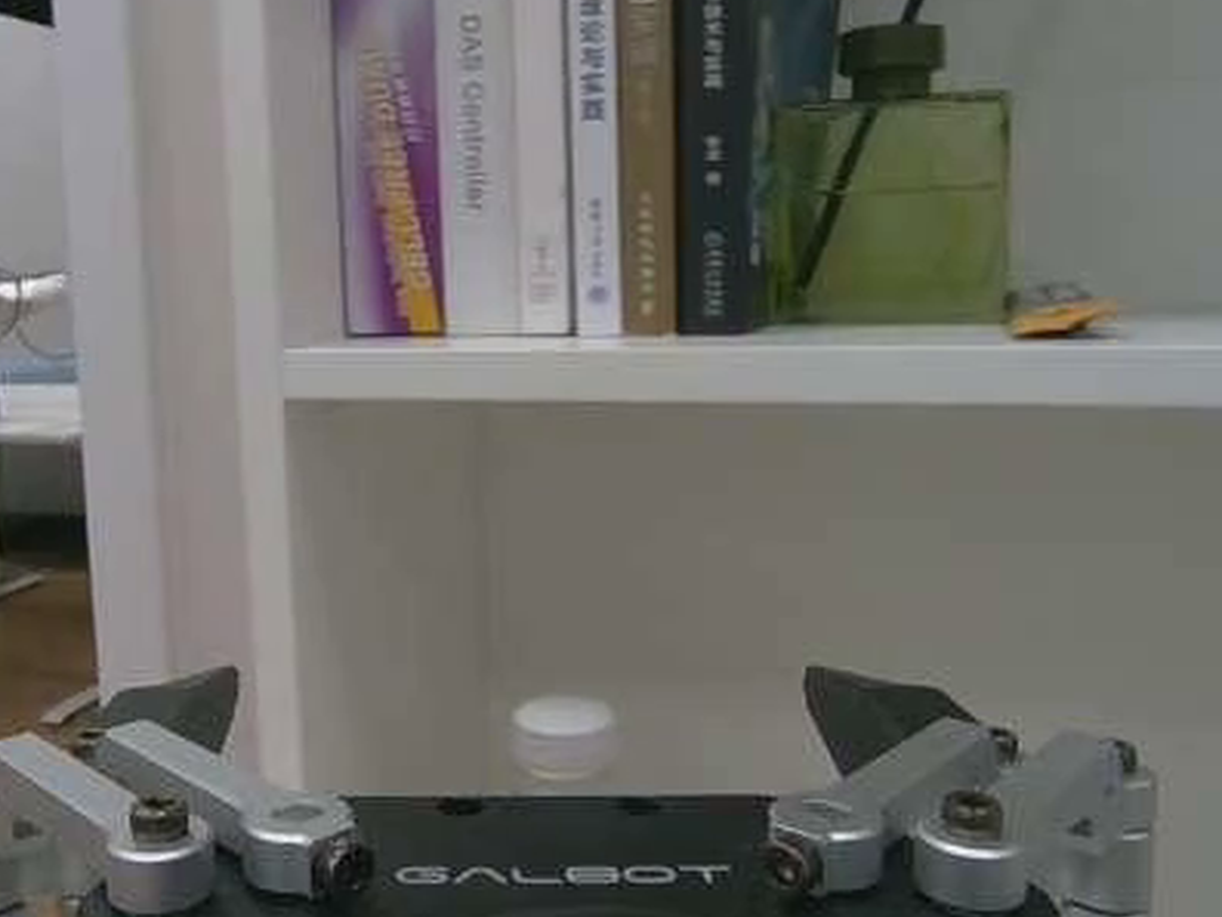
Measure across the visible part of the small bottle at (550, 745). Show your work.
Actual size ~ 3.9 cm
Edges: (513, 745), (618, 745)
Size in pixels = 618 - 513 = 105 px
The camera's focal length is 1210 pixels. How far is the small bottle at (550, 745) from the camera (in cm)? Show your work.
Depth = focal length * actual size / size in pixels = 1210 * 3.9 / 105 = 44.9 cm
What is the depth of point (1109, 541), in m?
0.587
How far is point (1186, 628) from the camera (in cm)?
58.0
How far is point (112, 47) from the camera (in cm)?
71.7
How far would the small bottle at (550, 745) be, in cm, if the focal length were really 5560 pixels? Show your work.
Depth = focal length * actual size / size in pixels = 5560 * 3.9 / 105 = 206.5 cm
